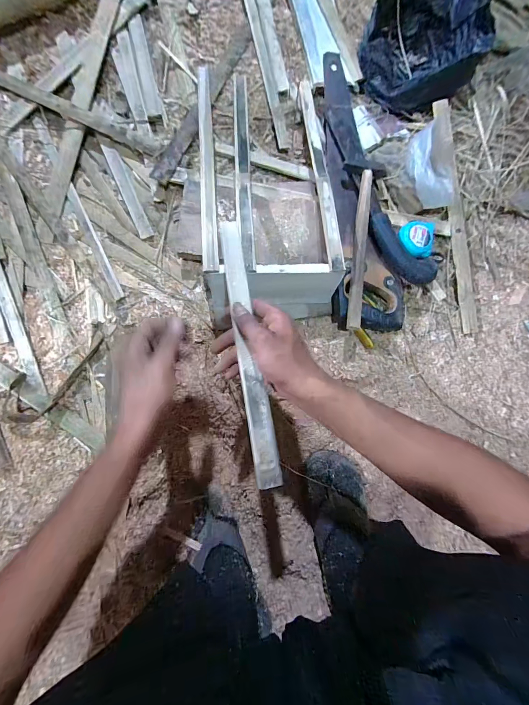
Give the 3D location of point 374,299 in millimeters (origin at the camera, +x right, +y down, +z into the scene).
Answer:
(189, -91, 527)

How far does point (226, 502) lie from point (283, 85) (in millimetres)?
738

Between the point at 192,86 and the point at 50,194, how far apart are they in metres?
0.303

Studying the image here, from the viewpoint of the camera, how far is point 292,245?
1.593 ft

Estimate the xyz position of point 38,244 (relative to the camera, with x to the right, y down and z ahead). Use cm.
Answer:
(-36.3, -17.4, 49.4)

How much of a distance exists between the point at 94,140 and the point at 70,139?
38mm

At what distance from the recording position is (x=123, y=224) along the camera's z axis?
0.520 meters

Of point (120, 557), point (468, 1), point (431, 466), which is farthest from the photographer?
point (468, 1)

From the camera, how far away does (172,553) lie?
467 millimetres

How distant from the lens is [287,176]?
1.814 ft

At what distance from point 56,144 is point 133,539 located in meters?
0.660

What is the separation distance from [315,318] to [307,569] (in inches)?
16.41

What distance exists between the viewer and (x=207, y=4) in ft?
1.882

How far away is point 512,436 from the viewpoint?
21.80 inches

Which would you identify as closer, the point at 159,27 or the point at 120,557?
the point at 120,557

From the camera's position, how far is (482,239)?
57.4 cm

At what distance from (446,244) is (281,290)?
1.051ft

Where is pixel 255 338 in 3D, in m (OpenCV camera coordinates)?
(-0.009, -0.014, 0.321)

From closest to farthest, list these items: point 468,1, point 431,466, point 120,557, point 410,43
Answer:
point 431,466
point 120,557
point 468,1
point 410,43

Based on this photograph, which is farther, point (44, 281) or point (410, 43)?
point (410, 43)

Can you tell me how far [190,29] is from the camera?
0.558m

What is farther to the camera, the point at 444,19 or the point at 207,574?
the point at 444,19

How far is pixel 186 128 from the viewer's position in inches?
20.41
